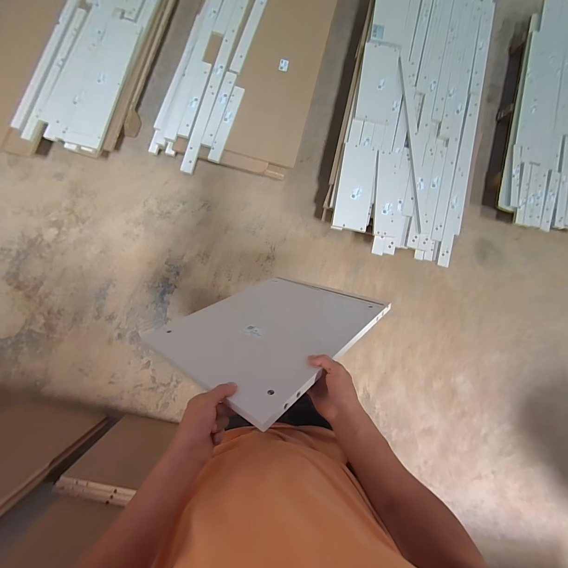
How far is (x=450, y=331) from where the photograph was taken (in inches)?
58.03

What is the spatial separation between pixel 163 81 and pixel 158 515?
73.09 inches

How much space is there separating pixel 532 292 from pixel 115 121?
7.520 ft

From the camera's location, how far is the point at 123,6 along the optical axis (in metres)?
1.325

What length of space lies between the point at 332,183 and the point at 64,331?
1.454 m

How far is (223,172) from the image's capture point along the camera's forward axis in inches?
58.06

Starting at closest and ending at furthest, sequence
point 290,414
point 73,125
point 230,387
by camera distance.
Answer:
point 230,387 → point 290,414 → point 73,125

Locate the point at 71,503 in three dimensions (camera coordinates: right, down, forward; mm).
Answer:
(-669, 692, 901)

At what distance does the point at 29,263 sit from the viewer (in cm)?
138.0

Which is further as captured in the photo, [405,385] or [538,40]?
[538,40]

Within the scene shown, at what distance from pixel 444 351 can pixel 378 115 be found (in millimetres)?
1214

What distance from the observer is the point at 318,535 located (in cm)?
28.1

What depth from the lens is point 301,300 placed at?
85.3 cm

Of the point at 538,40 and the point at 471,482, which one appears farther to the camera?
the point at 538,40

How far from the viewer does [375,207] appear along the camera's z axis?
1301 millimetres

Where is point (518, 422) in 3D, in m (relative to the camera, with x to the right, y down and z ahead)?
(1.166, 0.688, 1.421)

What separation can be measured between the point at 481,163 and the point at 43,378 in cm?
261.1

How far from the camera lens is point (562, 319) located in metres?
1.551

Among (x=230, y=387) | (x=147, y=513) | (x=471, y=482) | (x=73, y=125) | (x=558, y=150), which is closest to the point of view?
(x=147, y=513)

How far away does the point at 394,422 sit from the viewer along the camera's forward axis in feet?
4.638

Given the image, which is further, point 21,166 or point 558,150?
point 558,150

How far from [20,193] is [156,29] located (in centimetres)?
103.7

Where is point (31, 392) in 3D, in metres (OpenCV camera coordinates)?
(-1.226, 0.527, 1.390)
